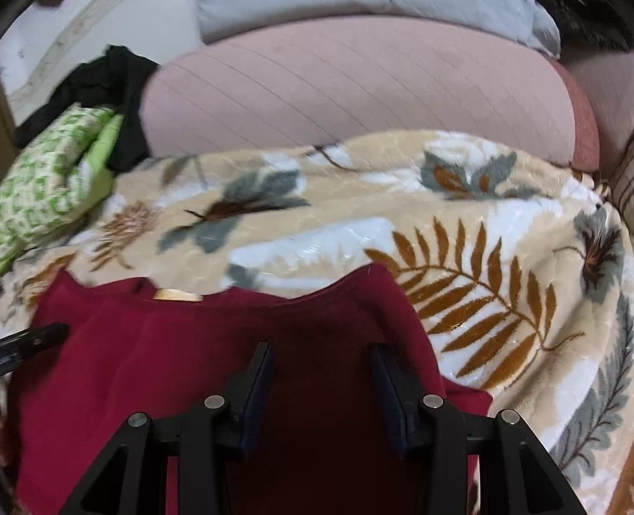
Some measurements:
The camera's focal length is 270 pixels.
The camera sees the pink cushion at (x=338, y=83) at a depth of 25.2 centimeters.
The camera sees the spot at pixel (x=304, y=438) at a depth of 9.6 centimeters.
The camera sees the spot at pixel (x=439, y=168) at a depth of 25.2 centimeters.
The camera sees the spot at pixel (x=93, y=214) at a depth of 32.8 centimeters.
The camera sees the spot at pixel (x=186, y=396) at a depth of 11.4 centimeters.
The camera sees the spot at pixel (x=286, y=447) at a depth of 9.3 centimeters.
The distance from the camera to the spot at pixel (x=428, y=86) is 23.2 centimeters.
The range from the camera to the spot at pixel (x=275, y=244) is 20.6 centimeters.
